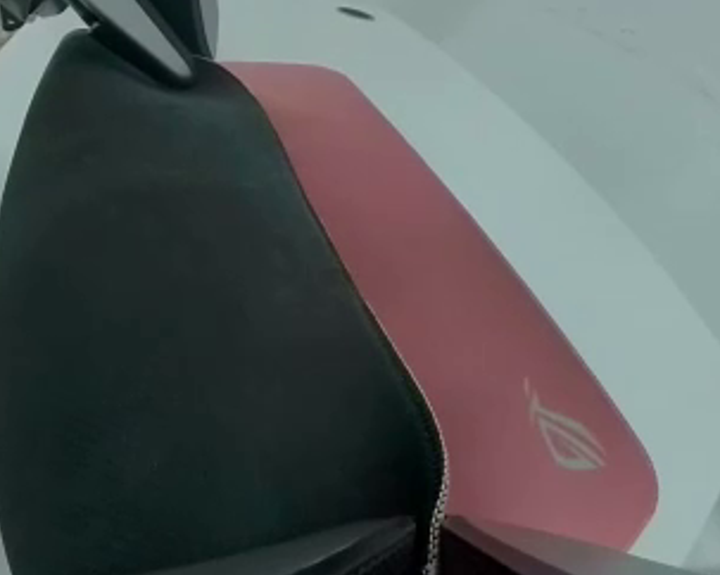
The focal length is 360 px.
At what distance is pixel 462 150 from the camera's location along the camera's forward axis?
310mm

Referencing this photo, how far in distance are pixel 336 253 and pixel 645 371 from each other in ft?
0.708

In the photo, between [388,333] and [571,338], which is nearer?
[388,333]

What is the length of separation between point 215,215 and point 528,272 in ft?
0.615

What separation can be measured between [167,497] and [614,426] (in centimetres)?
20.6

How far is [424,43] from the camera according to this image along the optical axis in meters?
0.545

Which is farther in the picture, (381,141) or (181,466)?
(381,141)

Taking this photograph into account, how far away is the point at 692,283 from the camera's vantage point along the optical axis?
0.385 metres

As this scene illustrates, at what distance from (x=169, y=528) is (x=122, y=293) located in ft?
0.301

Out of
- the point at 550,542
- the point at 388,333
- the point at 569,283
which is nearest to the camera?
the point at 550,542

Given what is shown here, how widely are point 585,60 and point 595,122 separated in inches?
4.08

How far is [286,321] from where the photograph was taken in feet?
0.471

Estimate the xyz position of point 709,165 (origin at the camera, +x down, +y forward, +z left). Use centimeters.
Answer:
(-18.8, 33.9, -45.4)

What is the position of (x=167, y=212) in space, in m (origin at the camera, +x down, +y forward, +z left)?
(-0.036, 0.165, 0.090)

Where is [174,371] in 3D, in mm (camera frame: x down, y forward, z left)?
(29, 128, 69)

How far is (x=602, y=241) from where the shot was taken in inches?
11.21

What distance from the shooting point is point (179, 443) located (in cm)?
11.6

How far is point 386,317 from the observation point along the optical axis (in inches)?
6.48

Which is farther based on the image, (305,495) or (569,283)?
(569,283)

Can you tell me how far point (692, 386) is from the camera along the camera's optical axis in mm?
195

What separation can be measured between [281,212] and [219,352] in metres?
0.074

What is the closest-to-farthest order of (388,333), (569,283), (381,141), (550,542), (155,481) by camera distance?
(550,542), (155,481), (388,333), (569,283), (381,141)

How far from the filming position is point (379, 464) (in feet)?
0.380
